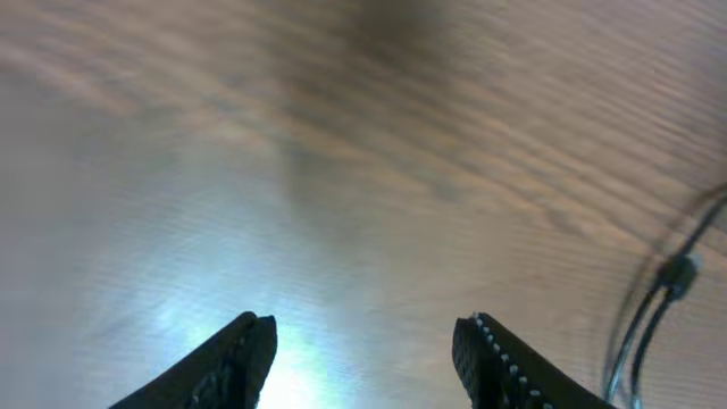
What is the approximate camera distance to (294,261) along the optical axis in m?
0.205

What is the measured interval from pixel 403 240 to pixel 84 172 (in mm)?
169

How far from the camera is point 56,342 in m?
0.185

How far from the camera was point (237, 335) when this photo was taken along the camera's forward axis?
0.081 metres

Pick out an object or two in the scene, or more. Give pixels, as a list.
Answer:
- black cord [678,273]

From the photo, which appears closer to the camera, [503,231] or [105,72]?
[105,72]

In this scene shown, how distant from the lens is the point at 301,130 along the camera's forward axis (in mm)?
199

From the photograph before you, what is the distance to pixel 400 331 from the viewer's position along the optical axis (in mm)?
221

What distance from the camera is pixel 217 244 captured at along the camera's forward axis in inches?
7.71

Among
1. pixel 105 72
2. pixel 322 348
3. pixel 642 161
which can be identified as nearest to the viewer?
pixel 105 72

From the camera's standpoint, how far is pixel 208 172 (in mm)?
191

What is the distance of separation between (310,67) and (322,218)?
0.082m

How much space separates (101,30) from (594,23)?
0.276 m

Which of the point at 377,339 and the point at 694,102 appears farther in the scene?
the point at 694,102

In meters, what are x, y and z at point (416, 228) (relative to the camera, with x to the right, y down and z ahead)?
(0.029, 0.014, 0.217)

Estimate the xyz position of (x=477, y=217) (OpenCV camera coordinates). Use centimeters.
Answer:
(6.8, 0.8, 22.4)

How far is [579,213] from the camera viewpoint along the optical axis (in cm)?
23.8

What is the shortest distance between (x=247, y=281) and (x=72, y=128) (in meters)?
0.113
